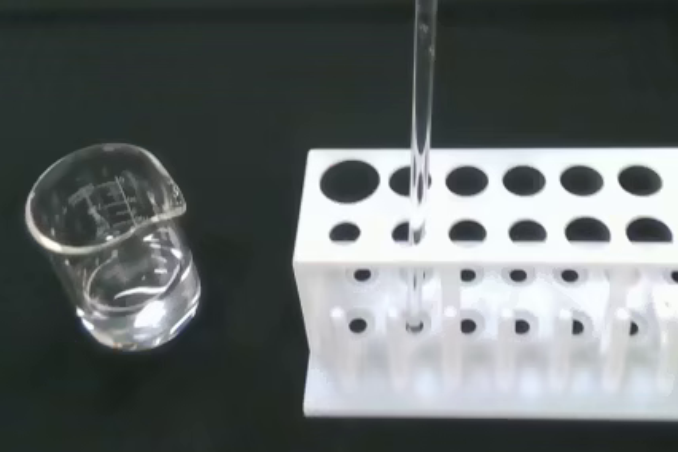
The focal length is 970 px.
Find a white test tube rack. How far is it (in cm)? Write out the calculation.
Pixel: (533, 264)
Edges: (541, 148), (541, 417)
Size in the image = 417 - 148 = 269 px
True size: about 13.4 cm
Distance = focal length * true size / size in the image = 970 * 13.4 / 269 = 48.3 cm
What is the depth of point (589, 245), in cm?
45.4
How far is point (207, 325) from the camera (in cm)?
53.4
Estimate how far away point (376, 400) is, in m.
0.493
